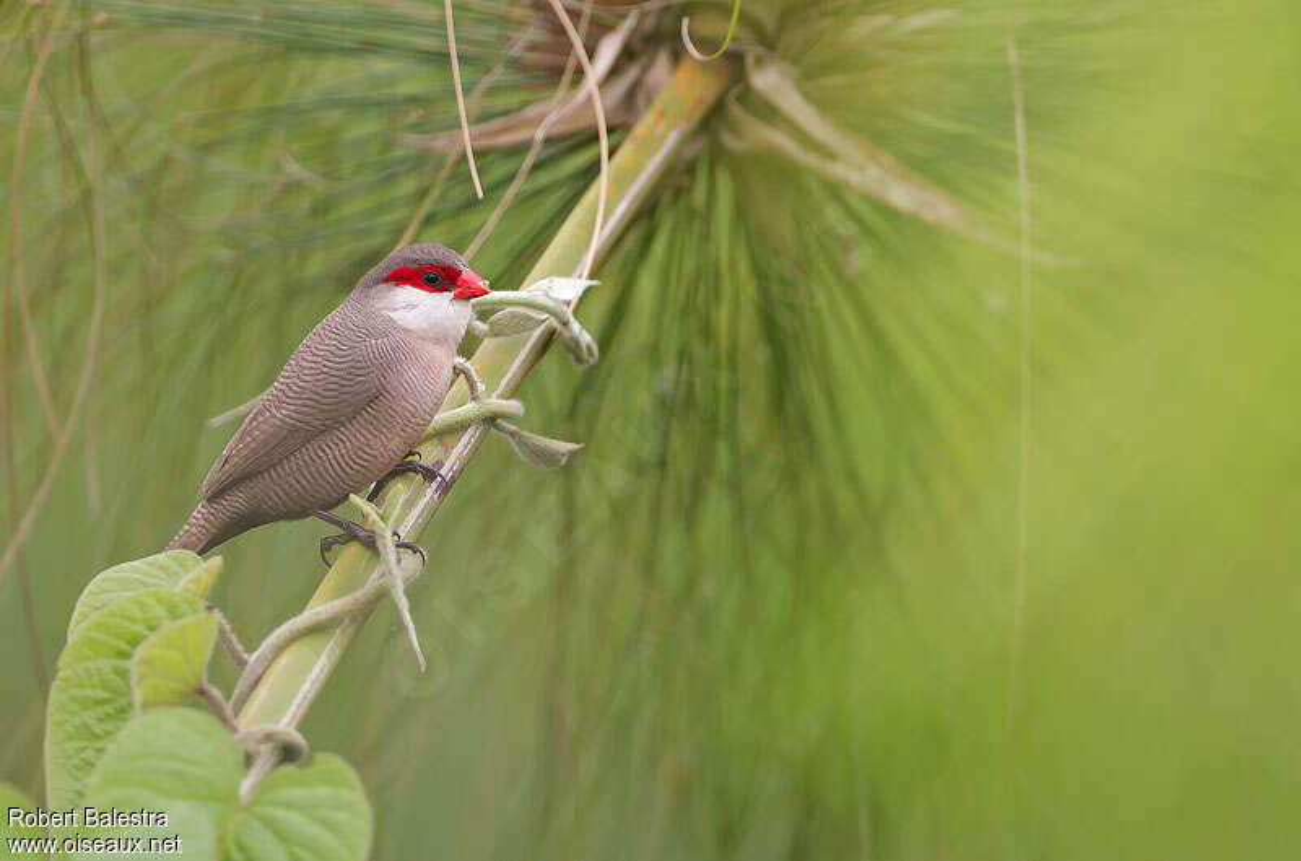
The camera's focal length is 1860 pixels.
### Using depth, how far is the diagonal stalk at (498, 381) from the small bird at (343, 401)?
approximately 3 cm

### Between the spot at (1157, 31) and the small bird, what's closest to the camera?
the small bird

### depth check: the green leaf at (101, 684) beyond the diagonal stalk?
no

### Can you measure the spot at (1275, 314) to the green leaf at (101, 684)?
approximately 25 cm

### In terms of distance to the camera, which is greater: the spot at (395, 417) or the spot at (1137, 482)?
the spot at (1137, 482)

